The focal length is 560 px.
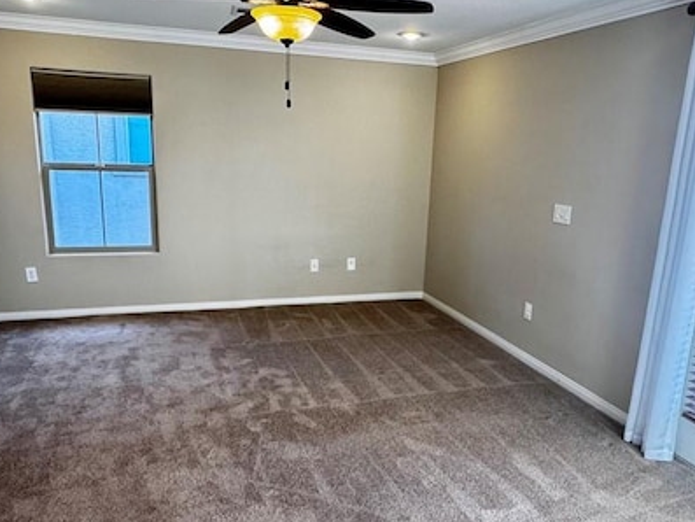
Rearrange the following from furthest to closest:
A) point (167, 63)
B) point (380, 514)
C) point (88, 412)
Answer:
point (167, 63) > point (88, 412) > point (380, 514)

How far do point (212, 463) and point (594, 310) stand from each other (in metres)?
2.49

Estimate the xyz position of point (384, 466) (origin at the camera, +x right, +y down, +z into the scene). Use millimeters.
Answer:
(191, 1058, 2834)

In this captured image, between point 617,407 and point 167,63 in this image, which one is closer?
point 617,407

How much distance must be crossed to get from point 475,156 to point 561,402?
225cm

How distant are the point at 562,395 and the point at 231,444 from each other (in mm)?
2171

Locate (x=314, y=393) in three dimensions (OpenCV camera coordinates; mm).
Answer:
(-214, 872, 3663)

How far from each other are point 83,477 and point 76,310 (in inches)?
105

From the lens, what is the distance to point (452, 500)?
8.43 feet

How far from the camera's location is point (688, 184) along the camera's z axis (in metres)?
2.75

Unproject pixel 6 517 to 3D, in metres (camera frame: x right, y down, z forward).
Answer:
(-1.45, 1.10, 2.41)

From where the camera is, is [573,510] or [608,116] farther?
[608,116]

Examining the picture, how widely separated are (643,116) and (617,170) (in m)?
0.34

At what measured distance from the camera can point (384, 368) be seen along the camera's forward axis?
13.4 ft

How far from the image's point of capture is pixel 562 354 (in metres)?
3.84

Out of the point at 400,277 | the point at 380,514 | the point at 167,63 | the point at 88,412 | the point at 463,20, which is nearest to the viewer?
the point at 380,514

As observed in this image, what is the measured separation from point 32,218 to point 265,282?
203 centimetres

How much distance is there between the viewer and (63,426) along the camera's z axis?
3.18m

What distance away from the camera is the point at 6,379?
3774 millimetres

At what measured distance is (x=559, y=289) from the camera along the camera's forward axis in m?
3.88

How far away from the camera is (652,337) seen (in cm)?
296

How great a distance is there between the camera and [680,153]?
9.13 ft

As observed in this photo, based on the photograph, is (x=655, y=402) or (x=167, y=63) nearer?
(x=655, y=402)
